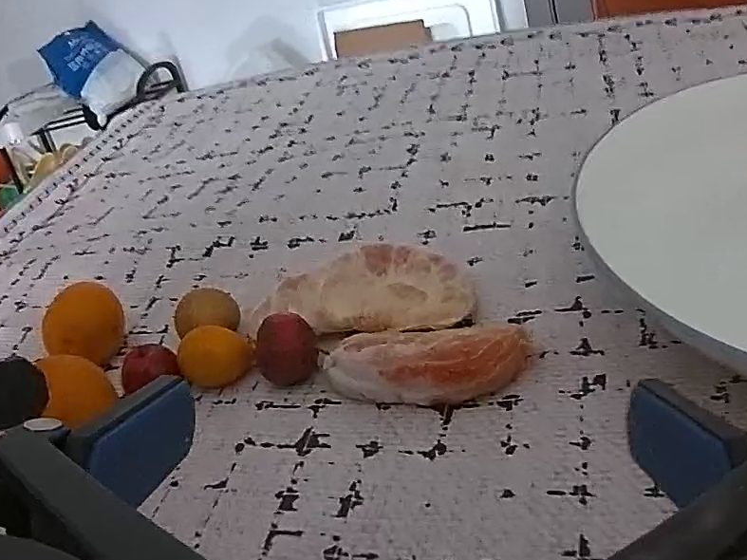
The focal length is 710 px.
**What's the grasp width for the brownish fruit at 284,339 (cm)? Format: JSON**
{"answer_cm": 2.2}

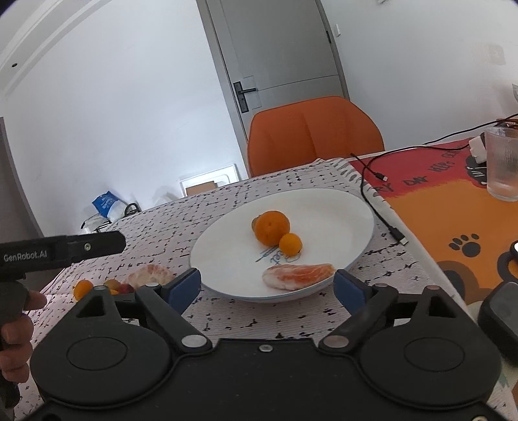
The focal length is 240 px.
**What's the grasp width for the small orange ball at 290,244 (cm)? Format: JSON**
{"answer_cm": 2.5}

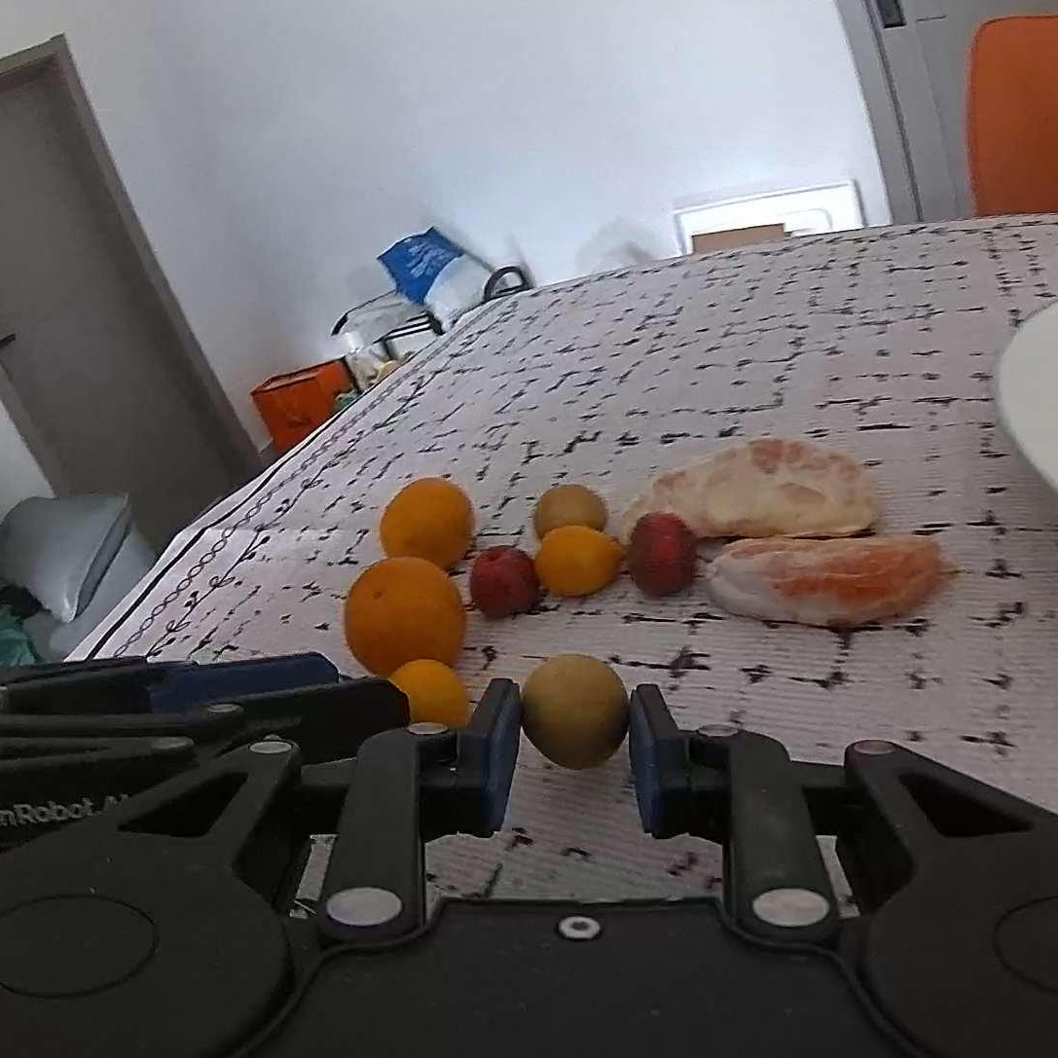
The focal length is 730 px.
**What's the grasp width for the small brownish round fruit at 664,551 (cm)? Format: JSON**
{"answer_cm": 2.1}

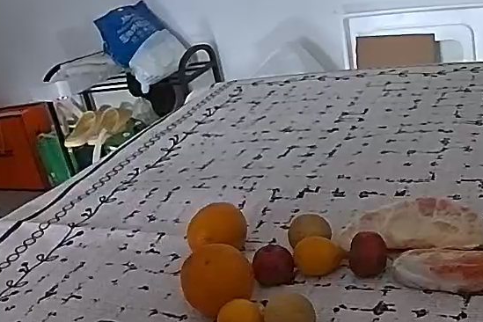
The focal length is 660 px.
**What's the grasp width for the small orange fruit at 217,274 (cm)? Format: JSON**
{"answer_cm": 4.0}

